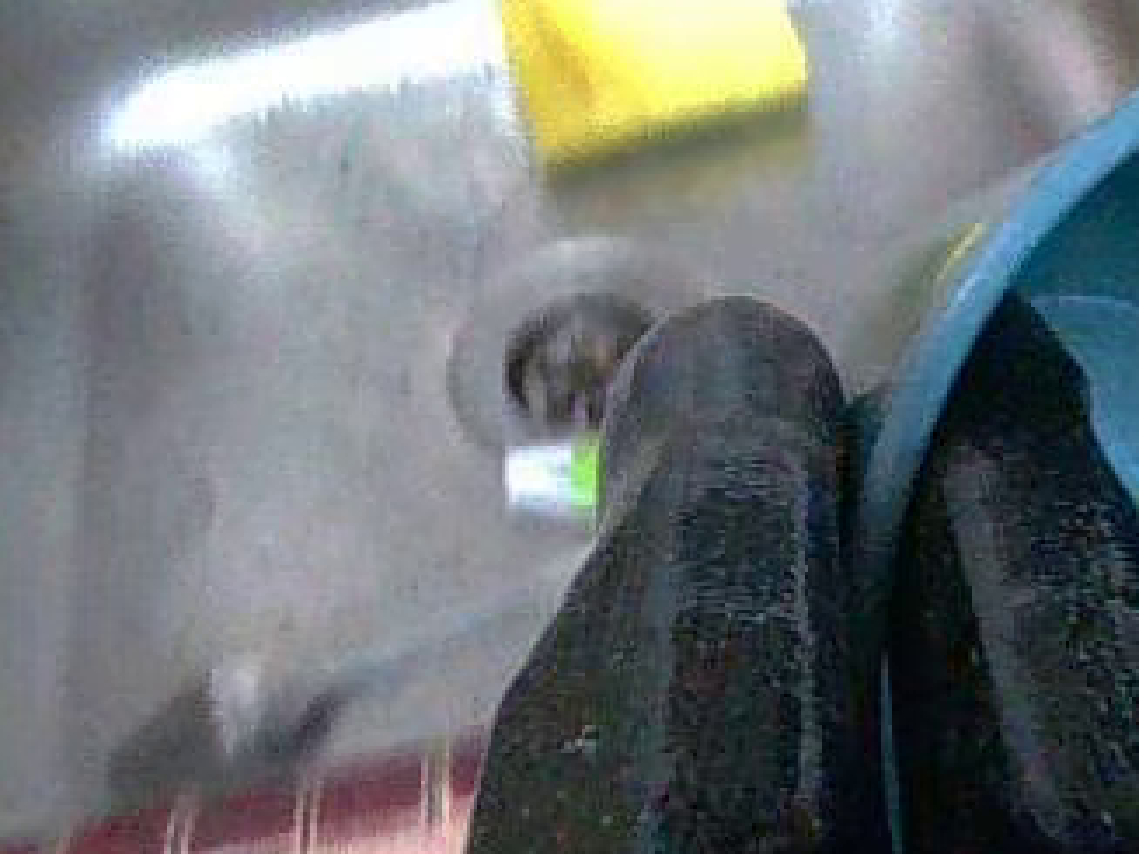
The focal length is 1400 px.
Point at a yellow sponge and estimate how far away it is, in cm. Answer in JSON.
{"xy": [660, 36], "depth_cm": 46.7}
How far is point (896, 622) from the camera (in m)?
0.073
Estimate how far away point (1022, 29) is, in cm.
47.7
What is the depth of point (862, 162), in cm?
46.5
